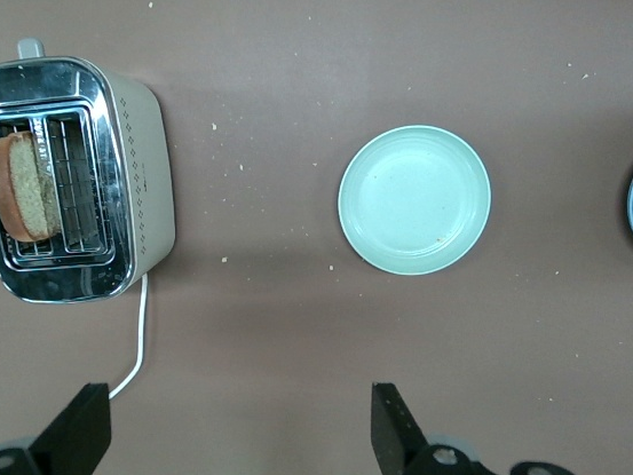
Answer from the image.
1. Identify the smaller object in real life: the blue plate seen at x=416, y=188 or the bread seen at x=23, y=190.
the bread
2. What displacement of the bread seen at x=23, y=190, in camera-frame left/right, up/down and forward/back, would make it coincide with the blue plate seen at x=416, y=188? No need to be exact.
right by 17 inches / up by 1 inch / forward by 7 inches
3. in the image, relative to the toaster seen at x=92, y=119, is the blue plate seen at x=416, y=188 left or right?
right
